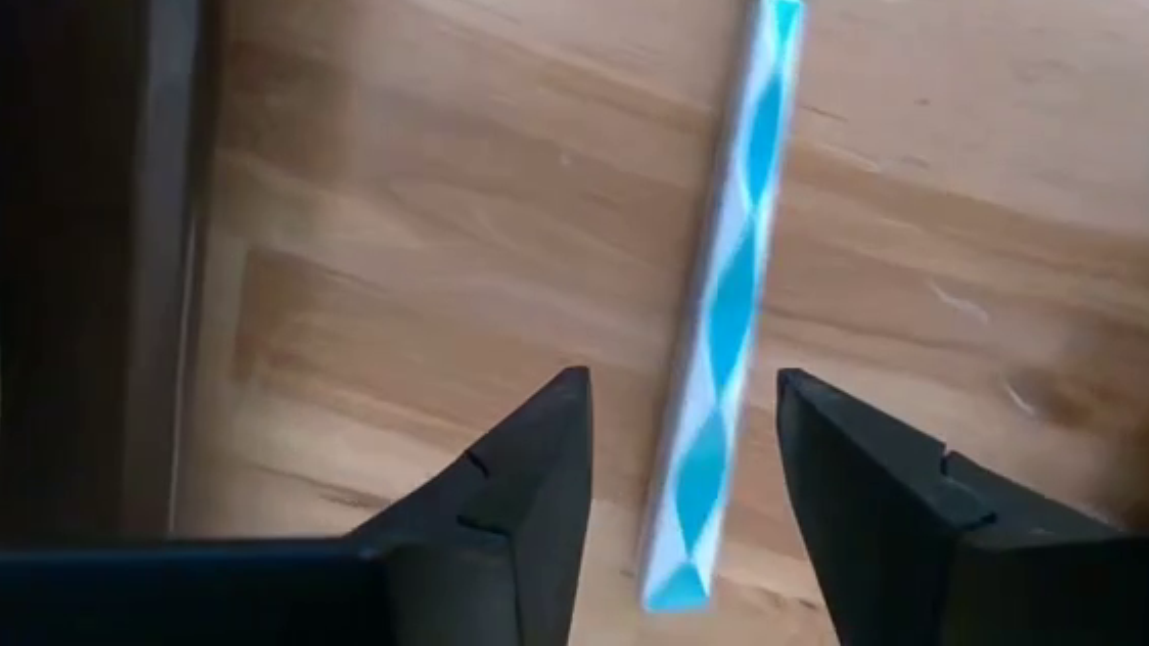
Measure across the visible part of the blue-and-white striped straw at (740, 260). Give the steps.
True size ≈ 1.3 cm
Edges: (699, 253), (765, 265)
Apparent size = √((765 − 699)² + (265 − 253)²) = 67 px
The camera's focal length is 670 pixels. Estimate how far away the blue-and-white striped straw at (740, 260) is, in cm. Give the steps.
Depth = focal length × true size ÷ apparent size = 670 × 1.3 ÷ 67 = 13.0 cm
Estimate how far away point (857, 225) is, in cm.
13.0
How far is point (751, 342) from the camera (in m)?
0.136
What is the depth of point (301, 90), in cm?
12.1
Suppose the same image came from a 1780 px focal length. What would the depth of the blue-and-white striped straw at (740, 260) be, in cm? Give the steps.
Depth = focal length × true size ÷ apparent size = 1780 × 1.3 ÷ 67 = 34.5 cm
